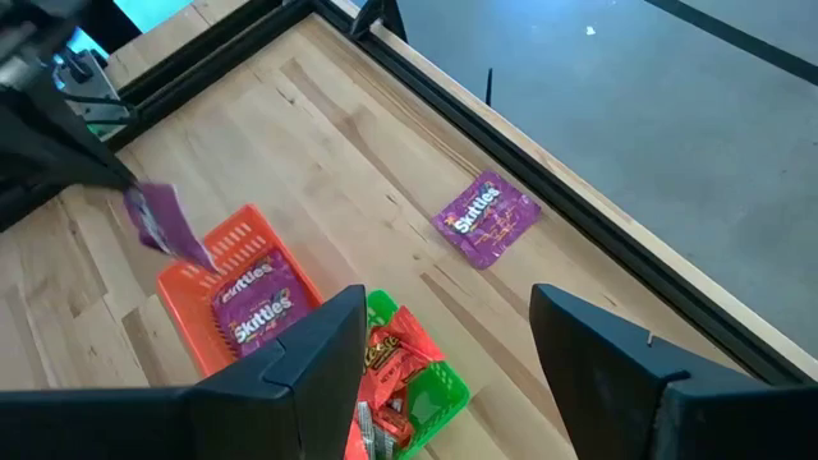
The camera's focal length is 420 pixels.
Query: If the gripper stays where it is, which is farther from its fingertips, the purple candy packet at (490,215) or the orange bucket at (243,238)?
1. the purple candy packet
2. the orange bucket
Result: 2.
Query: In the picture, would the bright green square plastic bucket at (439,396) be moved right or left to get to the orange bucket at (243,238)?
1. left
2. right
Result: 1.
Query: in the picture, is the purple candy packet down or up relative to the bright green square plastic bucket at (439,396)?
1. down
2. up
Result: 2.
